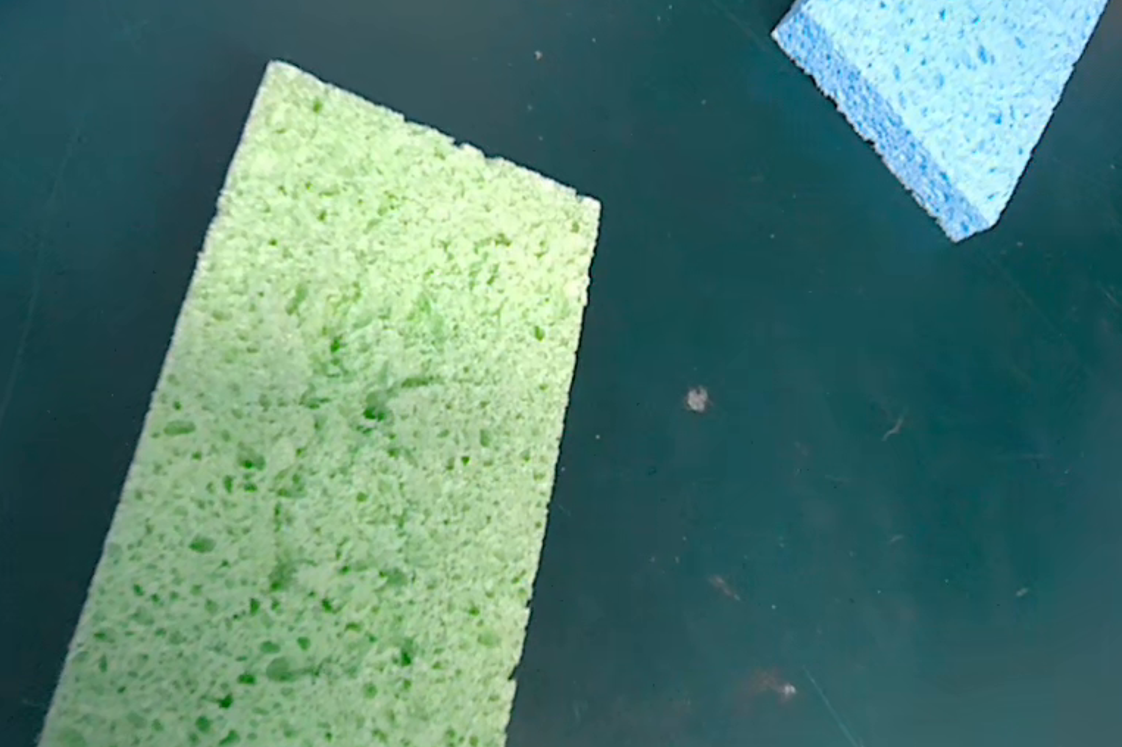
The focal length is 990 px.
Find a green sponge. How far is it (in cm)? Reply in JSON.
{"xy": [294, 653], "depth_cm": 15.2}
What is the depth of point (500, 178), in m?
0.189
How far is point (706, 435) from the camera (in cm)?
21.9
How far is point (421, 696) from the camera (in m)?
0.158
